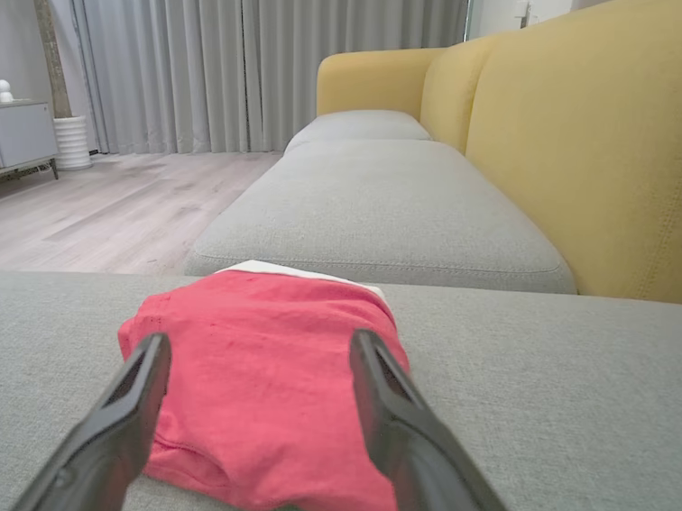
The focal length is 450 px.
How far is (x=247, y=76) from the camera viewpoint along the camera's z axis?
358.3 cm

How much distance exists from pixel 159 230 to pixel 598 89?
5.097 feet

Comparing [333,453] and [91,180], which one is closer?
[333,453]

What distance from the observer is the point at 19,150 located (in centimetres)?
240.4

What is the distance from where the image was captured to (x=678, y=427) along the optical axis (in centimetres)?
27.5

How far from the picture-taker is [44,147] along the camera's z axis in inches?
103.32

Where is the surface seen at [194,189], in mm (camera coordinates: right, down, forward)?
(-837, -383, 2505)

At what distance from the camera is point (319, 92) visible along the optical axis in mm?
2875

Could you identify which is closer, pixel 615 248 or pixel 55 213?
pixel 615 248

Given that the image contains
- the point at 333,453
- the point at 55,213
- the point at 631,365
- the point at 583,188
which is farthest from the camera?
the point at 55,213

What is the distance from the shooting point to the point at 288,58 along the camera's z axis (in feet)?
11.612

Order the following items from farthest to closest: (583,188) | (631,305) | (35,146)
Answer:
(35,146) > (583,188) > (631,305)

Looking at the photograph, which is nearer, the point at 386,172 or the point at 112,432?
the point at 112,432

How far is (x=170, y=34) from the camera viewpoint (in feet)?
11.466

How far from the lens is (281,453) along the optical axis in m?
0.185

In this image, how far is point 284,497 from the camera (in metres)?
0.173

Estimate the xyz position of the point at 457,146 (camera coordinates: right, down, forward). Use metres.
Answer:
(0.389, -0.369, 1.685)

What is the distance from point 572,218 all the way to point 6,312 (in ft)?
2.439

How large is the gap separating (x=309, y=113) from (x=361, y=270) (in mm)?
3257

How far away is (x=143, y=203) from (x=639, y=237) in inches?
83.25

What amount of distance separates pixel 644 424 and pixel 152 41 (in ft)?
13.331

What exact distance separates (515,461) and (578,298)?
268mm

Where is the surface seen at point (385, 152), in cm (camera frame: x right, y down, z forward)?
(10.9, -26.4, 124.2)
